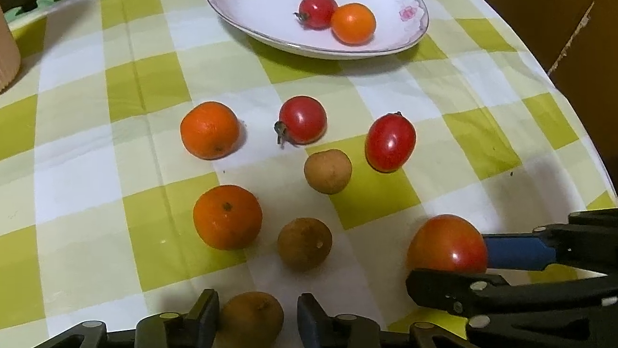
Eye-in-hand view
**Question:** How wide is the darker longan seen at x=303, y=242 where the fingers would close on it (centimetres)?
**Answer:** 2.7 centimetres.

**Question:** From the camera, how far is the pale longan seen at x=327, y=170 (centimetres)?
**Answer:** 18.6 centimetres.

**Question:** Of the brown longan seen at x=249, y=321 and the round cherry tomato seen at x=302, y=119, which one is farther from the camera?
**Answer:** The round cherry tomato.

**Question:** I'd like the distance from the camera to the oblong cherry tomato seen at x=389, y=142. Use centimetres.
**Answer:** 19.1 centimetres.

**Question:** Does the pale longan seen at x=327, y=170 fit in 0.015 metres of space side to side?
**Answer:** Nope.

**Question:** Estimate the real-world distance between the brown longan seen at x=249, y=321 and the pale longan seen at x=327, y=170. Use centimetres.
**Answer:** 9.1 centimetres.

